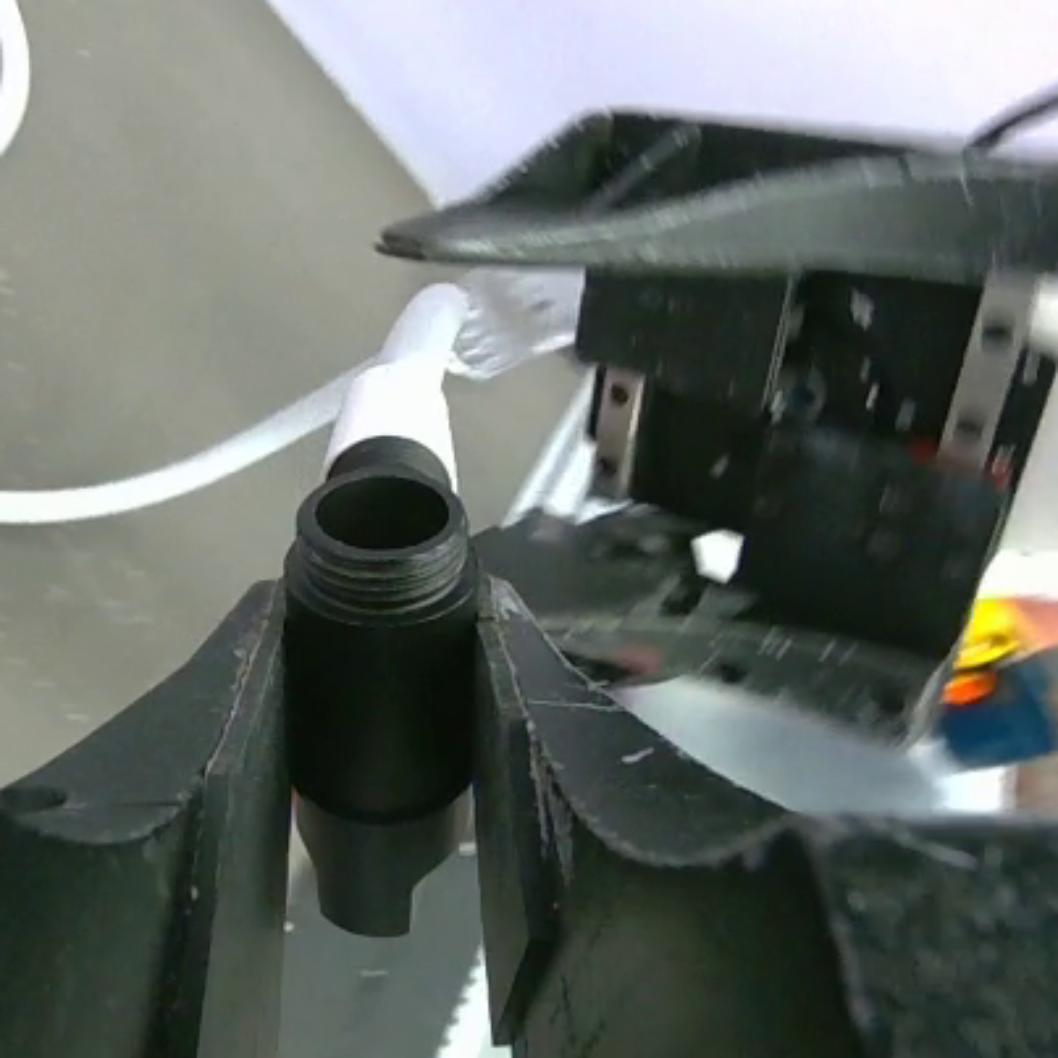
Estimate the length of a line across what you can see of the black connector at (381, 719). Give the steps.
True size ≈ 7.1 cm
Edges: (381, 439), (381, 935)
Apparent size = 935 - 439 = 496 px
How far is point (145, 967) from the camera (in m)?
0.055
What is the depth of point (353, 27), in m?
0.732
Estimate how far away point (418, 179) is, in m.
0.749
